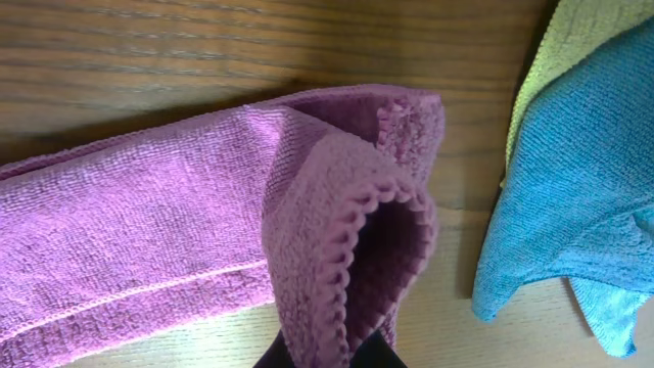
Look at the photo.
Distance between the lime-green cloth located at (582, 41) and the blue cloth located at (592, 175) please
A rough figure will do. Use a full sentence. The distance of the lime-green cloth located at (582, 41) from the blue cloth located at (592, 175) is about 6 centimeters.
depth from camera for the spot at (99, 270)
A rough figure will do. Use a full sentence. From the viewpoint of this photo, the spot at (99, 270) is 15 centimeters away.
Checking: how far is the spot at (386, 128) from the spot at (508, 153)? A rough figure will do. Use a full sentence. In the real scene, the spot at (386, 128) and the spot at (508, 153) are separated by 9 centimeters, point to point.
